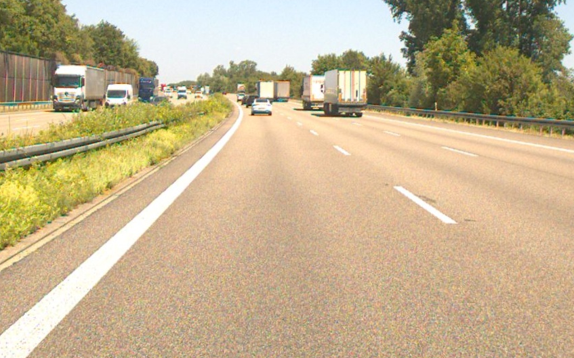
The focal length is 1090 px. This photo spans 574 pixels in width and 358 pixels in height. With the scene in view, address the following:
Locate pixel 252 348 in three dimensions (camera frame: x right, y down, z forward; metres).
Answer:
(-0.21, 1.00, 6.86)

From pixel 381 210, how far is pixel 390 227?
80.1 inches

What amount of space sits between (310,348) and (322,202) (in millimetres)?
9740

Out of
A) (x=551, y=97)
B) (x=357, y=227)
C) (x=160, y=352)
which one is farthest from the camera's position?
(x=551, y=97)

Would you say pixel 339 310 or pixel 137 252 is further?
pixel 137 252

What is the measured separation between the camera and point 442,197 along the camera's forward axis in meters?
17.3

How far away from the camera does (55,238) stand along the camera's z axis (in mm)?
12503

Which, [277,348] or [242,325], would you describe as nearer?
[277,348]

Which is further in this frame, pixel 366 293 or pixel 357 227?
pixel 357 227

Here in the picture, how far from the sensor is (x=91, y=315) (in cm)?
794

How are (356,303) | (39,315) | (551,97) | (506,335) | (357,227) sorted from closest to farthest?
(506,335) < (39,315) < (356,303) < (357,227) < (551,97)

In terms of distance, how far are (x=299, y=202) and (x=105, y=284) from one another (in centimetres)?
751

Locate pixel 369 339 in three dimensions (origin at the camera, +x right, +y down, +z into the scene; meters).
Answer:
(0.53, 0.99, 7.16)

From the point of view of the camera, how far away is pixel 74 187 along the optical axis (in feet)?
51.7

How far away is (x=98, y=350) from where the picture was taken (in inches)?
271

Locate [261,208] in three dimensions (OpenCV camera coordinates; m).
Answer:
(-0.37, 0.39, 15.70)

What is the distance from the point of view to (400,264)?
10.3 meters

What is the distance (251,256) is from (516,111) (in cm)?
6046

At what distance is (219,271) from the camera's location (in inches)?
392

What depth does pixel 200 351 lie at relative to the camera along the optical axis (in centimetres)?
679

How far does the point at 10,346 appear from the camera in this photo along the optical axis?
6975 mm

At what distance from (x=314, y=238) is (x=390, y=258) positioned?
68.0 inches

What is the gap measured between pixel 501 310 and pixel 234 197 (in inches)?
371
